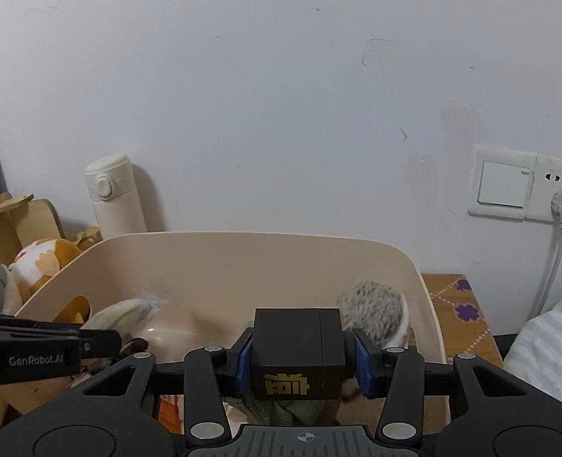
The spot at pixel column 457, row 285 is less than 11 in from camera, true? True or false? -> false
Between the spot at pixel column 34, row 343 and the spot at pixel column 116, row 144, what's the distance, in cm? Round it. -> Just about 35 cm.
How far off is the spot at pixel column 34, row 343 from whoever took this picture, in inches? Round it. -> Maybe 4 in.
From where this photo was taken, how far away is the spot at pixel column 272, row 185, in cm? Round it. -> Estimated at 39 cm.
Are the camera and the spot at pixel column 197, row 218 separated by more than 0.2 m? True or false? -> true
